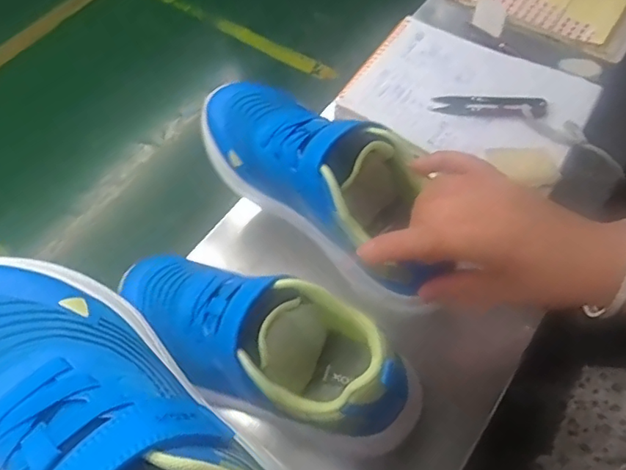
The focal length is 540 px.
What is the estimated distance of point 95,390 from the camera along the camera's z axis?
22.6 centimetres

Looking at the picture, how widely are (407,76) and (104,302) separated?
0.372 m

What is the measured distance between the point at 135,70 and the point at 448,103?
0.375 meters

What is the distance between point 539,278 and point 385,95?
10.51 inches

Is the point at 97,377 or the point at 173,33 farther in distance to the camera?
the point at 173,33

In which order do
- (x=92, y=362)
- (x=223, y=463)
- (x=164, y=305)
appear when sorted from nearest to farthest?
(x=223, y=463), (x=92, y=362), (x=164, y=305)

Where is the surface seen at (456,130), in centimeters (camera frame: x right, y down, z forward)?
(13.3, -9.7, 49.1)

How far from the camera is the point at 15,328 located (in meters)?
0.243

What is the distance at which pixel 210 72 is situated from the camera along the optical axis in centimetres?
61.8

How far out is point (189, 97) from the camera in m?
0.630

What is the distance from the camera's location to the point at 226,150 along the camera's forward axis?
1.311ft

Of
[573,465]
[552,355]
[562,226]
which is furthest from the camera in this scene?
[552,355]

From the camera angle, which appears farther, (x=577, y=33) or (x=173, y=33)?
(x=173, y=33)

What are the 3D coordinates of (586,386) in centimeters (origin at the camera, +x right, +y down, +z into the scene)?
(25.3, 13.9, 50.6)

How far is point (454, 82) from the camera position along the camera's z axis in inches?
20.86

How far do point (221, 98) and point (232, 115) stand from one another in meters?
0.023

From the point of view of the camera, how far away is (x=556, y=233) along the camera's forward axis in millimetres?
306

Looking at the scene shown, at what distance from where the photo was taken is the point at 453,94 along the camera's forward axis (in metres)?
0.518

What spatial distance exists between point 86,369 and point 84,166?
0.508m

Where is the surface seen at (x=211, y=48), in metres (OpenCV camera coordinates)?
(-0.117, -0.217, 0.619)

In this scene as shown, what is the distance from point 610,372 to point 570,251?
0.258 m

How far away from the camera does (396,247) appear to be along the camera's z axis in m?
0.294

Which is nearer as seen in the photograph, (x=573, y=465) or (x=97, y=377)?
(x=97, y=377)
